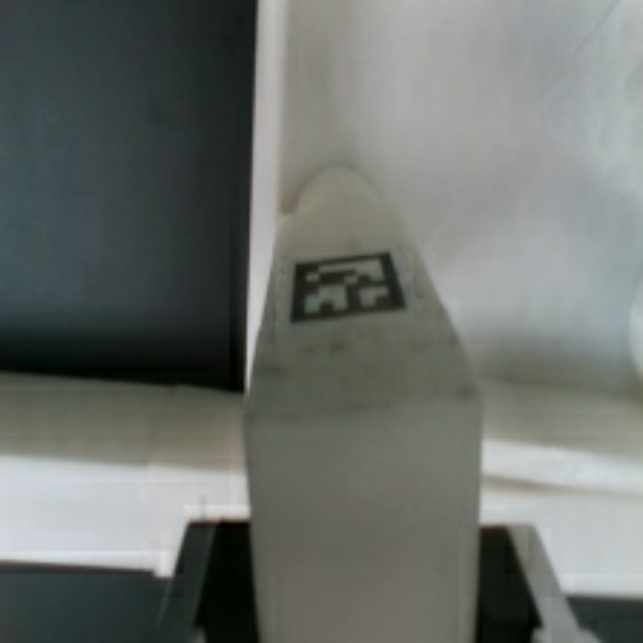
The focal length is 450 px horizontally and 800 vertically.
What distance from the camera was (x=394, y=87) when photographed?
0.139m

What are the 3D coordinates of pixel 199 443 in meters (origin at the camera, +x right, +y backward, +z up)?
(-0.039, -0.138, -0.022)

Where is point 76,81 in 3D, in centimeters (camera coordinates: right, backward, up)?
(-7.5, -13.7, 4.0)

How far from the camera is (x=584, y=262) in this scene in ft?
0.496

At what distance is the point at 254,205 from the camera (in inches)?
5.67

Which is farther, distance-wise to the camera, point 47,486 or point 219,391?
point 219,391

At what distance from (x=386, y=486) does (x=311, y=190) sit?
7.7 centimetres

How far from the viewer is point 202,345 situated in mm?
155

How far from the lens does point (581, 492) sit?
0.137 m

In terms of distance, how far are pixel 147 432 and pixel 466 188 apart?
0.109m

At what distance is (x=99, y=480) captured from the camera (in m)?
0.130

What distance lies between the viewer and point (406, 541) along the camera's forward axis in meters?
0.062

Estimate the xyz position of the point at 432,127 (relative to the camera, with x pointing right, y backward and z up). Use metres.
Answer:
(0.033, -0.142, 0.033)

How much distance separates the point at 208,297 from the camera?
0.498 feet

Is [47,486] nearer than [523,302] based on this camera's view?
Yes

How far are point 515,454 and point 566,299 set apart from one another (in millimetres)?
41

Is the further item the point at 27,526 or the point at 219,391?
the point at 219,391

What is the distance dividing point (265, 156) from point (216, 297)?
1.31 inches

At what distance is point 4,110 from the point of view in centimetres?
13.8

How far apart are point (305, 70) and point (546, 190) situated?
8.0 centimetres

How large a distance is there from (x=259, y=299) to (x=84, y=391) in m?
0.060
